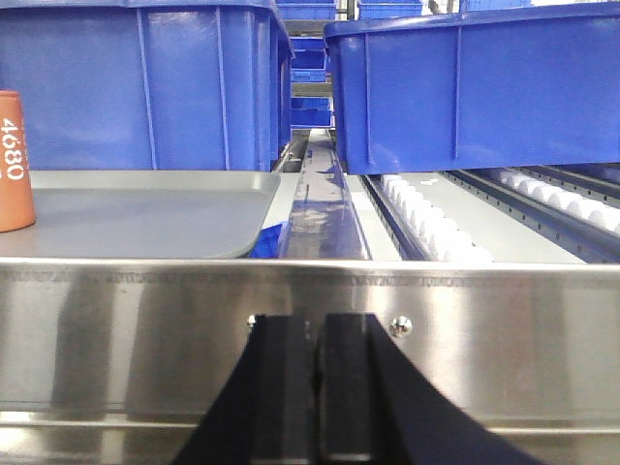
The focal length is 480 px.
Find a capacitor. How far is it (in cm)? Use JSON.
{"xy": [15, 160], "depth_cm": 28.9}
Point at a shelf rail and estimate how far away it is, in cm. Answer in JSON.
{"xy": [465, 339], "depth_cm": 18.1}
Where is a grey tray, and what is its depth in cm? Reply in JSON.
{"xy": [146, 218], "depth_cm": 33.3}
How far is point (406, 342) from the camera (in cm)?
18.2
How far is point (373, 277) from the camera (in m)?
0.18
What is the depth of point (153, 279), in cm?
17.8
